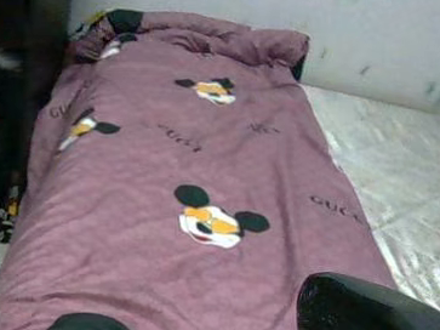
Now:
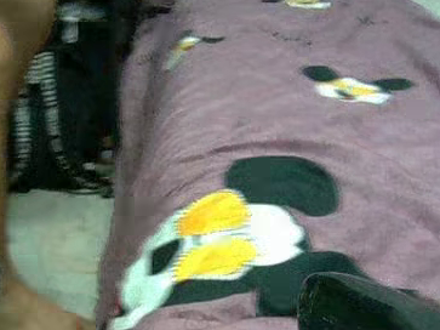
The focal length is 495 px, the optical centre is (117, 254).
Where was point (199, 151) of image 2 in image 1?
[35, 290]
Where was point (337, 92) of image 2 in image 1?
[197, 226]
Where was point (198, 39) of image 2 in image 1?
[94, 124]
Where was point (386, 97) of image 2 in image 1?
[236, 241]
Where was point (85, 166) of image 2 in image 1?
out of view
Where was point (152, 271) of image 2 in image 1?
out of view
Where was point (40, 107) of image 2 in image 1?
out of view
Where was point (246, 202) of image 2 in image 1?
out of view
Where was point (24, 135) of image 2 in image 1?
out of view
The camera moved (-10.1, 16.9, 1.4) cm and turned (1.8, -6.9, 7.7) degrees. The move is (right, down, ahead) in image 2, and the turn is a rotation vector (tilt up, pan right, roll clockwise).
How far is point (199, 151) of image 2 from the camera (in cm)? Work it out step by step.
Same point in image 1: (35, 290)
Lens distortion: small
Without the rotation = (35, 290) rotated by (-1.8, 6.9, -7.7) degrees = (102, 312)
Parallax in y = 312 − 151 = 161 px
Pixels from centre = 312 − 254 = 58 px
Depth = (focal length × move down − pixels from centre × move ahead) ÷ parallax = (495 × 16.9 − 58 × 1.4) ÷ 161 = (8365.5 − 81.2) ÷ 161 = 8284.3 ÷ 161 = 51.5 cm
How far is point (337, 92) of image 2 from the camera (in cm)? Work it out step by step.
Same point in image 1: (197, 226)
Lens distortion: small
Without the rotation = (197, 226) rotated by (-1.8, 6.9, -7.7) degrees = (256, 226)
Parallax in y = 226 − 92 = 134 px
Pixels from centre = 226 − 254 = -28 px
Depth = (focal length × move down − pixels from centre × move ahead) ÷ parallax = (495 × 16.9 − (-28) × 1.4) ÷ 134 = (8365.5 − (-39.2)) ÷ 134 = 8404.7 ÷ 134 = 62.7 cm
